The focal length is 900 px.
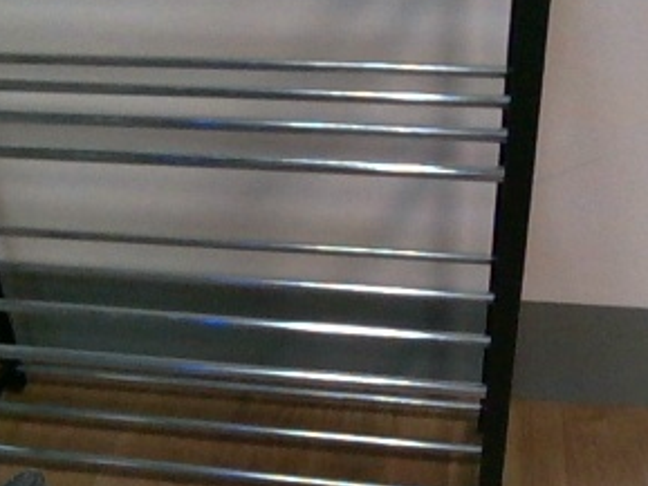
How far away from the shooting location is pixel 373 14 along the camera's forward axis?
667 millimetres

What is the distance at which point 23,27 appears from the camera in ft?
2.37

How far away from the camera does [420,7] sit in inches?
26.01

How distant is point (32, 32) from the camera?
2.377ft

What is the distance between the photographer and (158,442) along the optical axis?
0.83 metres

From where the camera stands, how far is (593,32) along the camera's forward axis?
0.65m

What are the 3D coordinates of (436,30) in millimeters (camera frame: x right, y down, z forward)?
(83, -156, 668)

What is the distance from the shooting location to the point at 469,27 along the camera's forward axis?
0.67 metres

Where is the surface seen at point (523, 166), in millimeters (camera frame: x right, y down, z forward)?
(114, -43, 513)

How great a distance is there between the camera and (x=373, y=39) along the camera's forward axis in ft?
2.22

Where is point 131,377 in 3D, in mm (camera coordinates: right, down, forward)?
(-197, 138, 912)

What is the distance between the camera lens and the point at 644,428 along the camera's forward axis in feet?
2.71
